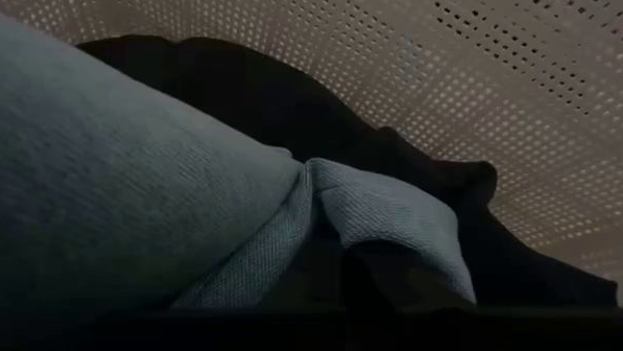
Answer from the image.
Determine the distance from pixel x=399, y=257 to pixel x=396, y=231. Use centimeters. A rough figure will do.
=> My estimate is 1 centimeter.
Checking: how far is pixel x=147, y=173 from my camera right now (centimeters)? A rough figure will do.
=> Pixel x=147, y=173 sits about 8 centimeters away.
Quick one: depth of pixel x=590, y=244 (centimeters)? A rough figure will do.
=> It's roughly 23 centimeters from the lens.
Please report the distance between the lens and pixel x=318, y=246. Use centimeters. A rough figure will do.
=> Maybe 9 centimeters.
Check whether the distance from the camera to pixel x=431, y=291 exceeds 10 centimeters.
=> No
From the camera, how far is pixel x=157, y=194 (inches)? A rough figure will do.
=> Roughly 3 inches.
